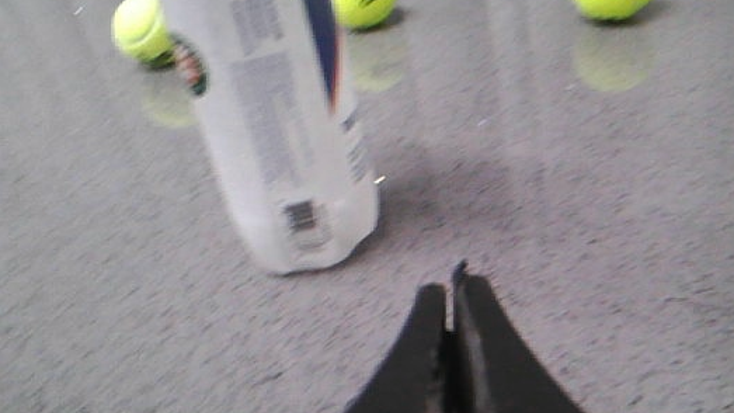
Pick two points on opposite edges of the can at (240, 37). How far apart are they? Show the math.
Real size ≈ 6.6 cm
Edges: (176, 58), (330, 9)
Apparent size = √((330 - 176)² + (58 - 9)²) = 162 px
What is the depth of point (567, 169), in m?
0.395
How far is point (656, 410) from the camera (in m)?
0.248
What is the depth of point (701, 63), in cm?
48.8
